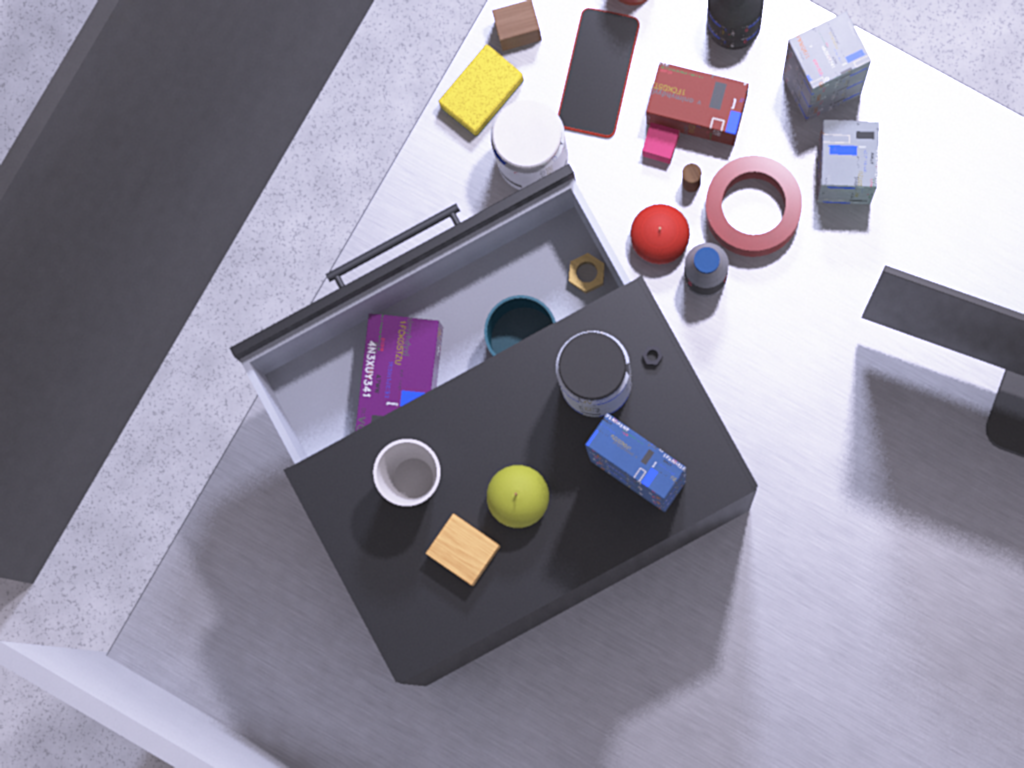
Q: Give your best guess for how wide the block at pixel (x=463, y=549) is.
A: 0.06 meters.
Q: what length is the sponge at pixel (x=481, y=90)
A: 0.10 meters.
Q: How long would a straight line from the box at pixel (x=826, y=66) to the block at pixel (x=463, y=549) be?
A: 0.71 meters.
